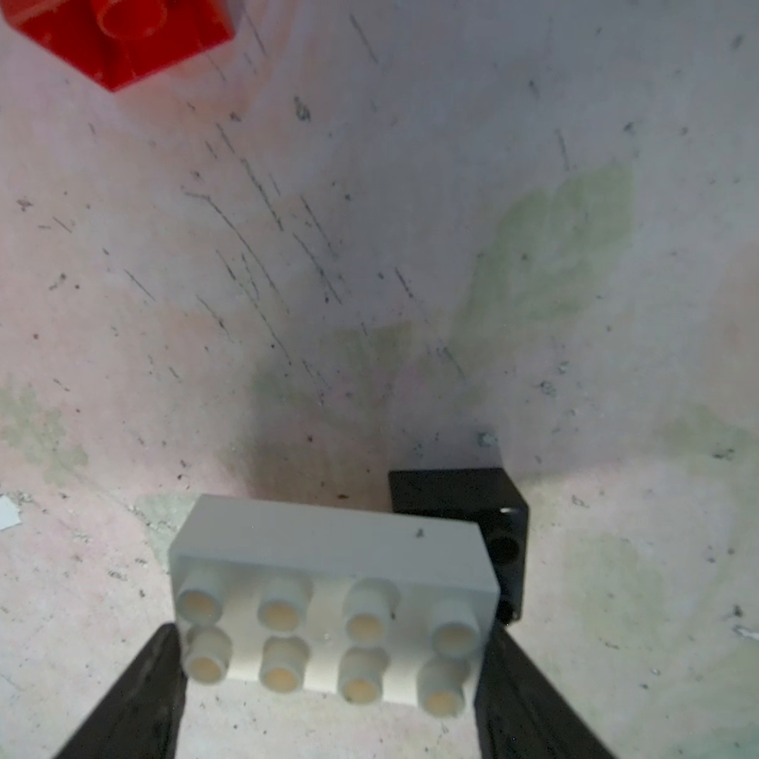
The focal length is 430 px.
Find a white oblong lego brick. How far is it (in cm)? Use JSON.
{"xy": [207, 654], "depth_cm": 7.9}
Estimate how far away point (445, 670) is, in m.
0.080
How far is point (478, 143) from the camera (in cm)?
9.7
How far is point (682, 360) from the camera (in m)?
0.105
